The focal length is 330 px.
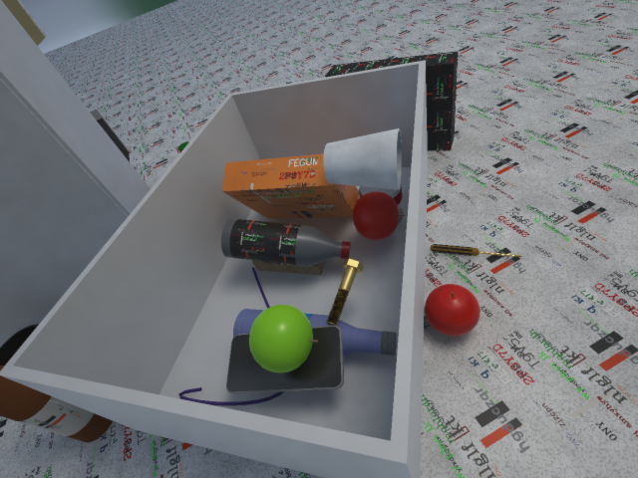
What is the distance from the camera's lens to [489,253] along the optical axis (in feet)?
1.74

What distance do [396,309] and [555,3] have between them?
1307 mm

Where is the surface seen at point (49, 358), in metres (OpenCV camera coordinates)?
(-0.301, 0.133, 0.369)

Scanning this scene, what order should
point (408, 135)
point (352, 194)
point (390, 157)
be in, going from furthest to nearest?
point (408, 135), point (352, 194), point (390, 157)

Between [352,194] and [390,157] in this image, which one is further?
[352,194]

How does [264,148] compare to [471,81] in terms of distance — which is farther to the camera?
[471,81]

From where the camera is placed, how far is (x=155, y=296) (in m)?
0.51

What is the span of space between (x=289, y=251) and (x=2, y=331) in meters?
0.53

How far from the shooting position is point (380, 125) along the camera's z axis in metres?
0.68

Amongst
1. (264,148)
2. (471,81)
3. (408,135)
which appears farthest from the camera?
(471,81)

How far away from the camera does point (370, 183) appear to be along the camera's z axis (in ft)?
1.51

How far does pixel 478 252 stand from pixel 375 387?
10.73 inches

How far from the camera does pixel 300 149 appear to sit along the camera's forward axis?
0.77 meters

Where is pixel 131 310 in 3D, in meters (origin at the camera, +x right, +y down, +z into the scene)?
(-0.266, 0.101, 0.468)

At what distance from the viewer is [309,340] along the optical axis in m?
0.39

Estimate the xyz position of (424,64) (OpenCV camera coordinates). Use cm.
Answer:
(18.0, -30.0, 56.7)

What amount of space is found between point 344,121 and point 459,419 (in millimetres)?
557

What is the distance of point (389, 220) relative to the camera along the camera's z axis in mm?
535

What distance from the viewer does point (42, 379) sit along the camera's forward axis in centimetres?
31.5

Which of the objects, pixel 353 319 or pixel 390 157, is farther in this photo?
pixel 353 319

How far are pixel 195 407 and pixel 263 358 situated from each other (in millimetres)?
120

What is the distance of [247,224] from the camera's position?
55.4cm

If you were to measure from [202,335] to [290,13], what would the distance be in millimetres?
2113
